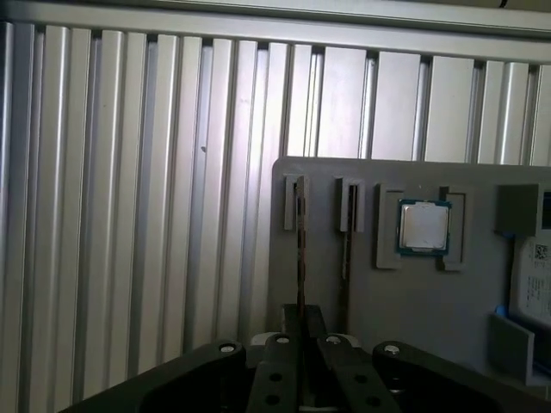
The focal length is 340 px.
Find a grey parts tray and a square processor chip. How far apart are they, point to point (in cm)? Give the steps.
Grey parts tray: pixel (433, 303), depth ≈ 24.3 cm
Square processor chip: pixel (424, 227), depth ≈ 22.9 cm
Gap across the image ≈ 5.7 cm
Depth gap = 24.3 − 22.9 = 1.4 cm
Distance = √(gap across the image² + depth gap²) = √(5.7² + 1.4²) = 5.9 cm
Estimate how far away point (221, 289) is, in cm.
24.8
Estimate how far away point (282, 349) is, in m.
0.11
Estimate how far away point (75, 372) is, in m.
0.25
